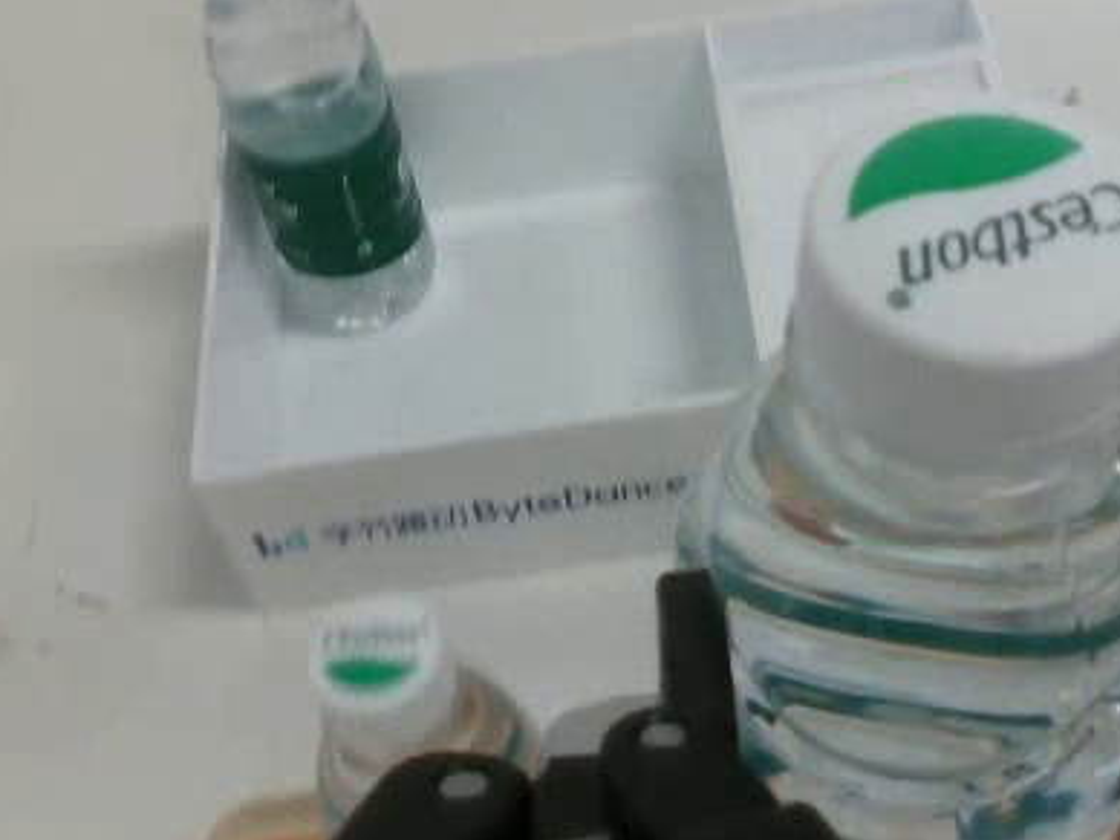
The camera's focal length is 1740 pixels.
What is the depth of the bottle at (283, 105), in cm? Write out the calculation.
Actual span ~ 5.8 cm
Edges: (227, 124), (383, 72)
Span in pixels = sqrt((383 - 227)**2 + (124 - 72)**2) = 164 px
Distance from the camera = focal length * actual span / span in pixels = 1740 * 5.8 / 164 = 61.5 cm
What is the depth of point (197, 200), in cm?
77.3
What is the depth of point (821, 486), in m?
0.165
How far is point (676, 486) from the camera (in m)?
0.590
